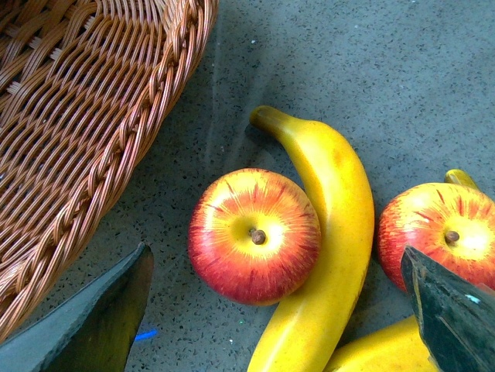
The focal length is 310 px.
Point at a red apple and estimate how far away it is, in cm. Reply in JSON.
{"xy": [255, 242], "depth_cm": 15.1}
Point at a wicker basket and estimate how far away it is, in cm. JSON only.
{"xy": [95, 71], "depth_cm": 20.3}
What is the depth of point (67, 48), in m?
0.202
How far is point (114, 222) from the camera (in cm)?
20.4
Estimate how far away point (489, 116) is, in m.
0.262
